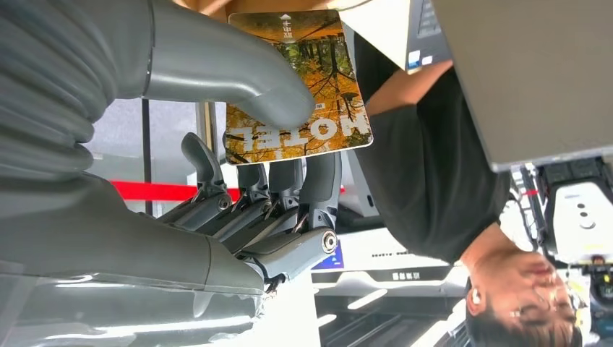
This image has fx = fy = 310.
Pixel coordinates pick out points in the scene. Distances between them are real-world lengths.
- dist pixel x=418, y=65 to pixel x=441, y=202: 11.0 in
- farther from viewpoint pixel x=454, y=173 vs pixel x=353, y=167: pixel x=353, y=167
- pixel x=418, y=65 vs pixel x=458, y=199 closest: pixel x=418, y=65
